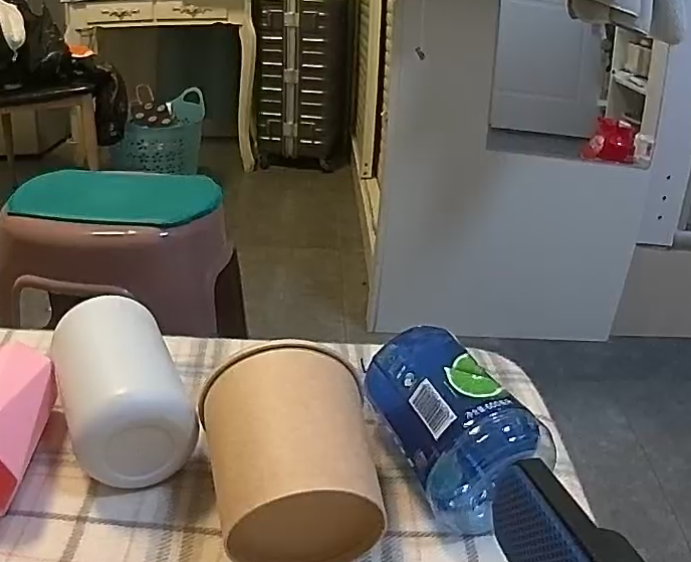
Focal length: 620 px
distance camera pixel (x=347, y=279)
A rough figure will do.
1.6 m.
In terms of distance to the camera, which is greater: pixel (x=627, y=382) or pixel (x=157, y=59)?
Pixel (x=157, y=59).
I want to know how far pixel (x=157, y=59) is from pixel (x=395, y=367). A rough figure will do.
2.4 m.
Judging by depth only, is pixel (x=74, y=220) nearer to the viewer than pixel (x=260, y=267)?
Yep.
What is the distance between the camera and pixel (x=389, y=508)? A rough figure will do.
0.3 m.
